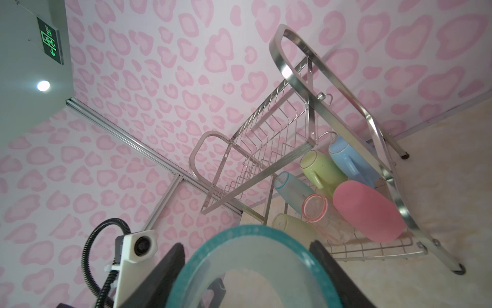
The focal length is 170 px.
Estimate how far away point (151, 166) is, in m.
0.849
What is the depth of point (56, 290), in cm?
53.7
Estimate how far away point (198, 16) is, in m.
0.439
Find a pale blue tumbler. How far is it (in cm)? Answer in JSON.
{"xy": [293, 189], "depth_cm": 46.7}
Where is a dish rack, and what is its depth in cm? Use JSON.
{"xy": [265, 131], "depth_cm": 60.5}
